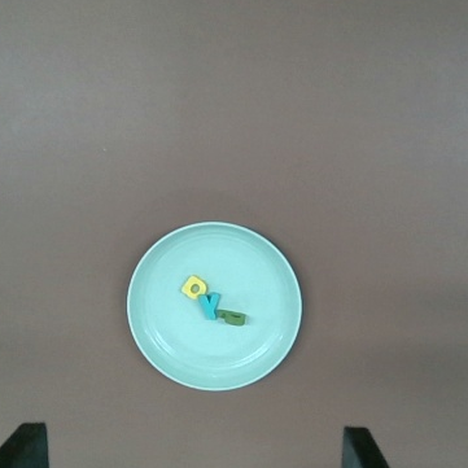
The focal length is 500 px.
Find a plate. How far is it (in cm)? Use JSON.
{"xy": [210, 355], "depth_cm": 60.4}
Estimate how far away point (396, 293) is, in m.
0.587
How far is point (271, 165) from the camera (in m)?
0.568
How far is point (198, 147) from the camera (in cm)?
56.8
